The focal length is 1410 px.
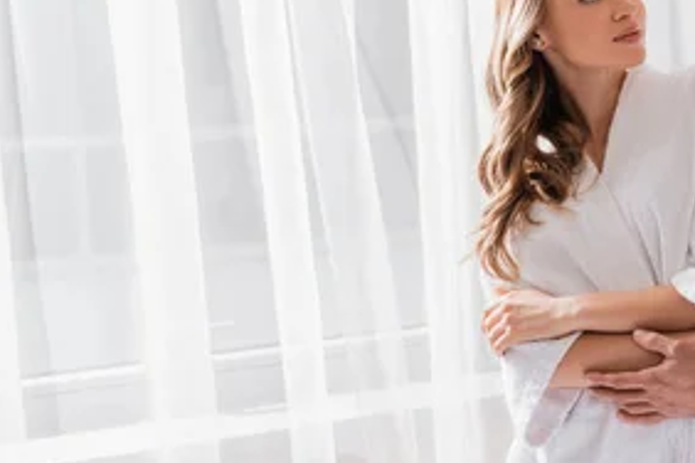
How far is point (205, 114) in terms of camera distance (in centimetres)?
219

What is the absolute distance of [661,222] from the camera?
5.54 ft

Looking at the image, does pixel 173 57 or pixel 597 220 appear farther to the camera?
pixel 173 57

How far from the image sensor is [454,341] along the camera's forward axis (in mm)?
2310

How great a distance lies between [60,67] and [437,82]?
1.94 feet

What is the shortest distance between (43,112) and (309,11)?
0.43m

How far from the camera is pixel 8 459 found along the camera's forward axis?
2.10m

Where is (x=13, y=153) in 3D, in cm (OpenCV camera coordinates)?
(-48, -11, 210)

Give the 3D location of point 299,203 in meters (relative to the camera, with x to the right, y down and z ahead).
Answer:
(-0.07, -0.04, 2.21)

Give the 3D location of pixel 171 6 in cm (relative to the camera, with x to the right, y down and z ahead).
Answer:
(-26, -34, 214)

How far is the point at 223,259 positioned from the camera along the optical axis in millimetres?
2214

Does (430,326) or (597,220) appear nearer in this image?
(597,220)

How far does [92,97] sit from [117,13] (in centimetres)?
13

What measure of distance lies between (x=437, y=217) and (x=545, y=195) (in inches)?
22.4

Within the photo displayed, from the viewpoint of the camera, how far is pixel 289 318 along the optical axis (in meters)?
2.21

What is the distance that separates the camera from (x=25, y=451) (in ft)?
6.94

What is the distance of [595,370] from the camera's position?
1.68 meters

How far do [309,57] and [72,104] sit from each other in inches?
14.4

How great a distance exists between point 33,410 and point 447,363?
650 millimetres

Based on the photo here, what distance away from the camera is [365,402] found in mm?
2283

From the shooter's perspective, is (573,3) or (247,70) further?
(247,70)
